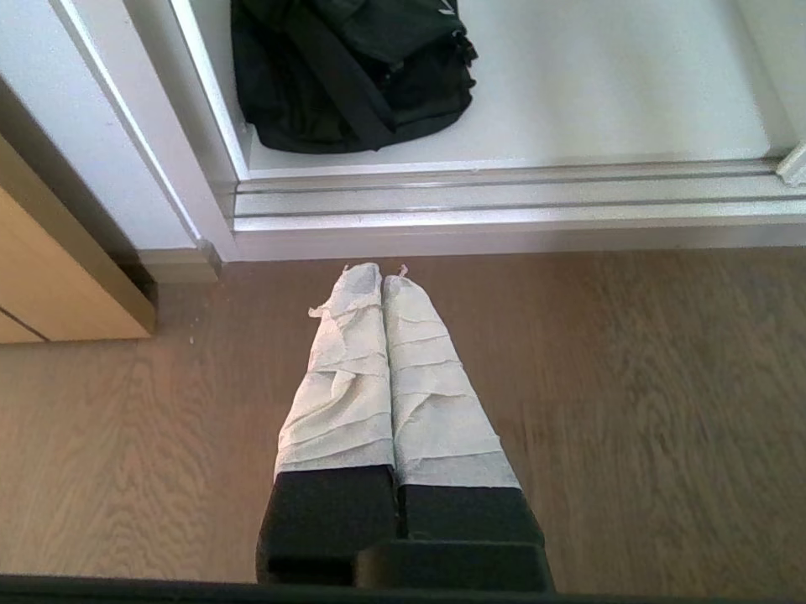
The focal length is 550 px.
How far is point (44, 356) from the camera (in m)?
0.80
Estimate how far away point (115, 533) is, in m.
0.69
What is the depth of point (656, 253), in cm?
79.0
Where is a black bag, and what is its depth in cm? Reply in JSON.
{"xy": [351, 65], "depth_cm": 70.8}
